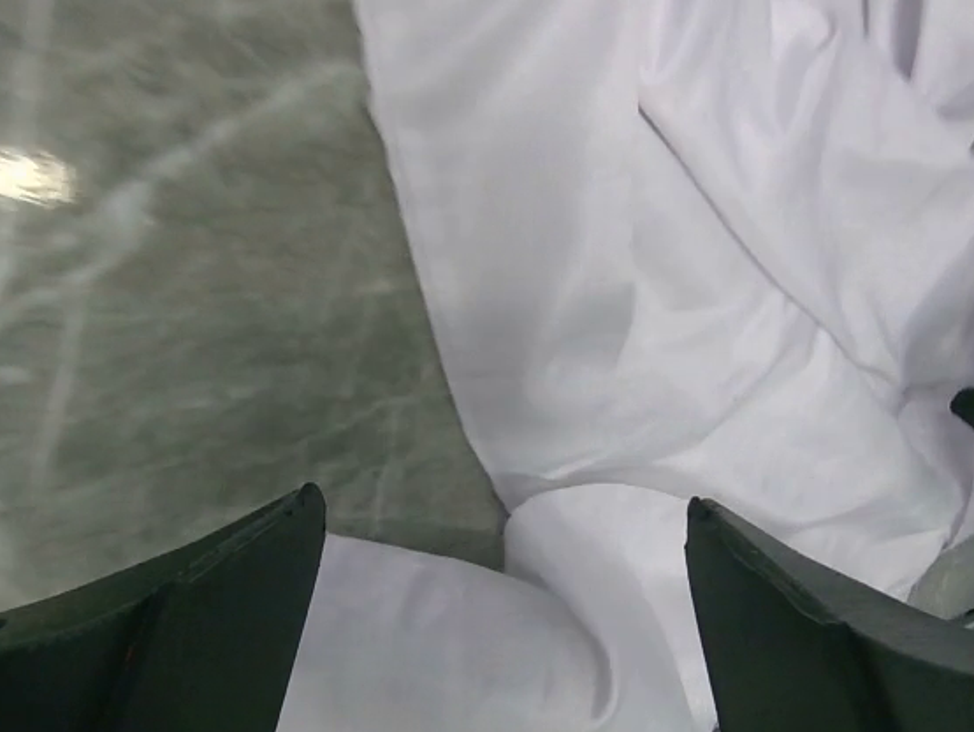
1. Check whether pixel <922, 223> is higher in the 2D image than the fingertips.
yes
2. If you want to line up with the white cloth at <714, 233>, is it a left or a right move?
right
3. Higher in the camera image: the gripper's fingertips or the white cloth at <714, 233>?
the white cloth at <714, 233>
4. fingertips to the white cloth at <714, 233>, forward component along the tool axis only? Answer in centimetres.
16.9 centimetres
